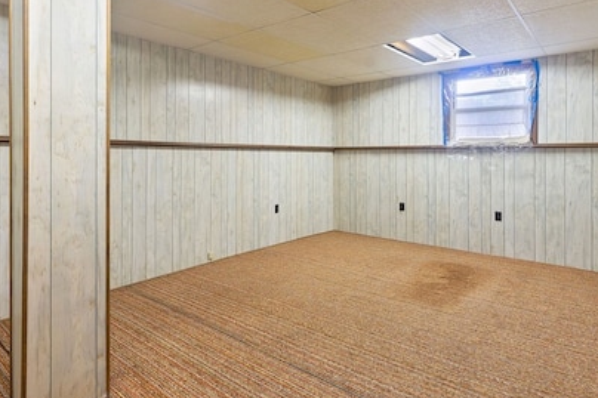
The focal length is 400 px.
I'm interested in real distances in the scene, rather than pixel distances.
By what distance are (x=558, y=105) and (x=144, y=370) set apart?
471cm

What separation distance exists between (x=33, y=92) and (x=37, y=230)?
0.58 metres

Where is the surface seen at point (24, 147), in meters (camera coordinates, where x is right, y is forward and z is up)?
(-1.13, 1.52, 0.21)

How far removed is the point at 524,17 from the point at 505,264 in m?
2.62

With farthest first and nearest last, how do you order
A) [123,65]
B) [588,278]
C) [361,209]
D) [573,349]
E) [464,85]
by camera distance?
1. [361,209]
2. [464,85]
3. [588,278]
4. [123,65]
5. [573,349]

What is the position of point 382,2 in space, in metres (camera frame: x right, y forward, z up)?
(0.58, 2.75, 1.41)

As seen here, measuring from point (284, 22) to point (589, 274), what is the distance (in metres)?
3.86

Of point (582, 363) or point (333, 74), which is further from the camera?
point (333, 74)

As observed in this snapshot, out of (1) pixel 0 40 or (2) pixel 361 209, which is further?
(2) pixel 361 209

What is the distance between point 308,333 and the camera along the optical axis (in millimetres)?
2782

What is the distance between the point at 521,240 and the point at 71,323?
467 cm

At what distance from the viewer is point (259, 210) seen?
5.04 m

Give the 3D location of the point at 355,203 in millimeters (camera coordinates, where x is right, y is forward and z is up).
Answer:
(819, 6111, -34)

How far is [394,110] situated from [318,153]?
1.24 meters

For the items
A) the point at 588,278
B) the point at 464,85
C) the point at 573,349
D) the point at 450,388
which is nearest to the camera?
the point at 450,388

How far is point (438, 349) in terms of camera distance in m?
2.63

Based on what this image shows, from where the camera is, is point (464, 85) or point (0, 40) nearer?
point (0, 40)

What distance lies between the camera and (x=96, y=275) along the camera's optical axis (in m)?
1.85

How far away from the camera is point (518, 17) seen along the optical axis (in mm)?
3144

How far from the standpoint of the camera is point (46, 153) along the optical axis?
159 centimetres

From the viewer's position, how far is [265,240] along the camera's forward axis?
203 inches

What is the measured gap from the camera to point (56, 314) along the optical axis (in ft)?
5.62

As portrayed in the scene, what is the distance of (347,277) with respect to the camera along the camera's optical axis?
402 centimetres
